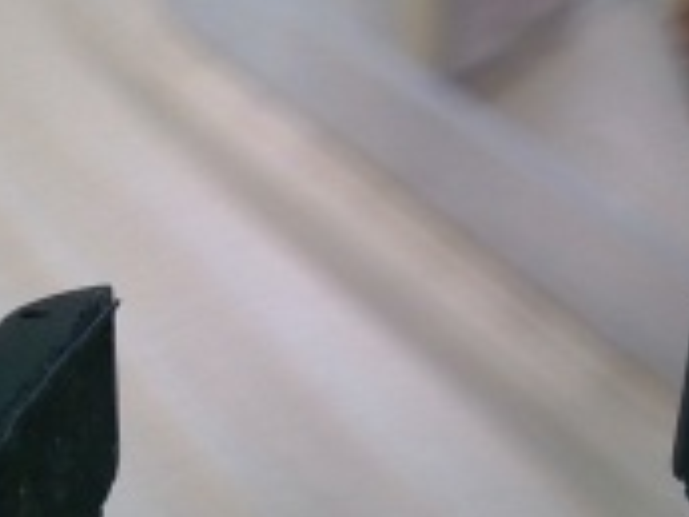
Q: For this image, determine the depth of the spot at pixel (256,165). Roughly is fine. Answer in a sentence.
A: It's about 24 cm away.
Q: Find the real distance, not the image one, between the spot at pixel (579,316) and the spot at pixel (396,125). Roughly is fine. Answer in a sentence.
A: I'd say 6 cm.
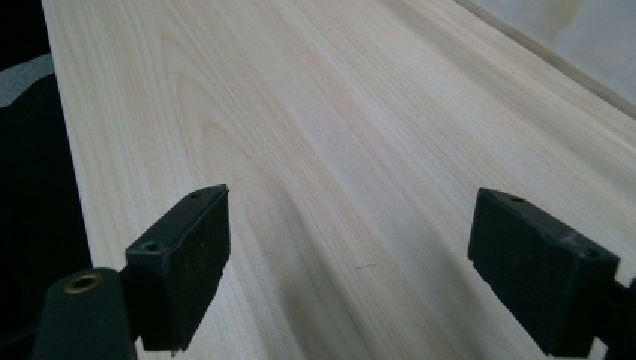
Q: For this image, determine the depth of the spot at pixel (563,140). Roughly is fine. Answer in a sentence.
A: It's about 13 cm away.
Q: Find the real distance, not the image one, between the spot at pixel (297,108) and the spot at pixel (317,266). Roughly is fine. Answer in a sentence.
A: I'd say 8 cm.
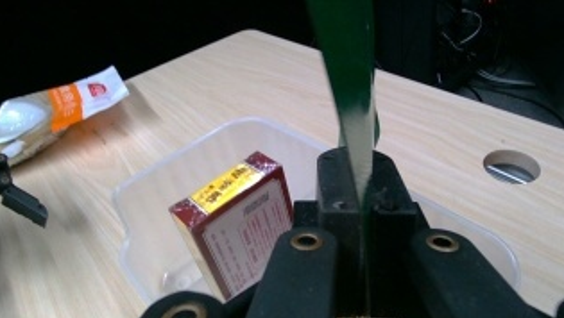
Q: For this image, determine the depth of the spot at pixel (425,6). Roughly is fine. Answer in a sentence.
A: It's about 131 cm away.
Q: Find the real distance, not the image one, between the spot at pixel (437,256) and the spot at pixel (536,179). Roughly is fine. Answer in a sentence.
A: I'd say 35 cm.
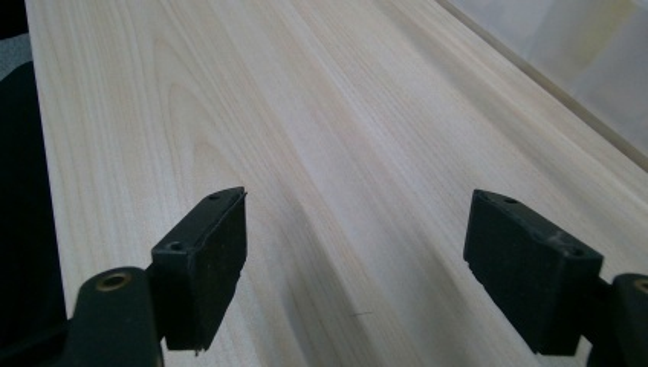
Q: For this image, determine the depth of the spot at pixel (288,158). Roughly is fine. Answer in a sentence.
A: It's about 15 cm away.
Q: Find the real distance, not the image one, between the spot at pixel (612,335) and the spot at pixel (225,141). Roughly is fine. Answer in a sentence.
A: I'd say 14 cm.
